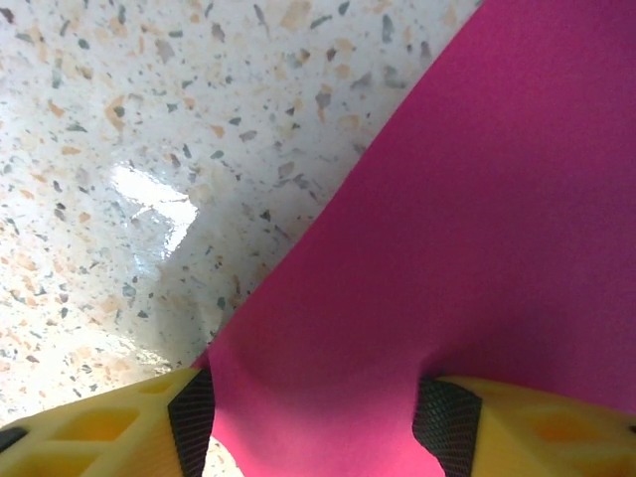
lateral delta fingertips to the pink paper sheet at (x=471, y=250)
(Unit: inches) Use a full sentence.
Compared with the fingertips, the pink paper sheet at (x=471, y=250) sits off to the side by 1.1 inches to the right.
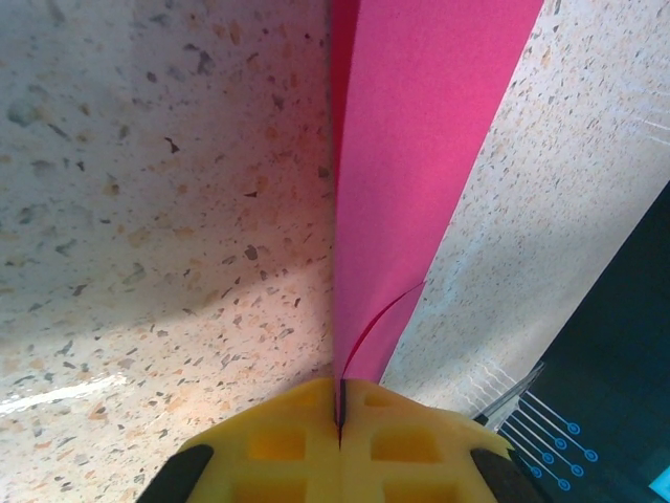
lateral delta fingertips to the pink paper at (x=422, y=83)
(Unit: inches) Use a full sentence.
Compared with the fingertips, the pink paper at (x=422, y=83) sits off to the side by 0.7 inches to the right.
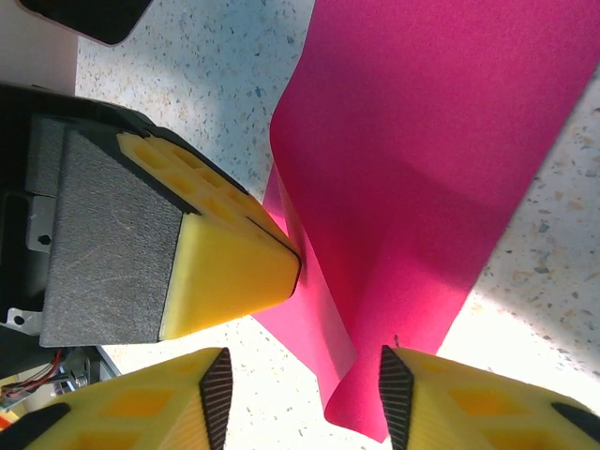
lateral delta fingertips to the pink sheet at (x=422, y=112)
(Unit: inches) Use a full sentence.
Compared with the fingertips, the pink sheet at (x=422, y=112) sits off to the side by 1.5 inches to the right.
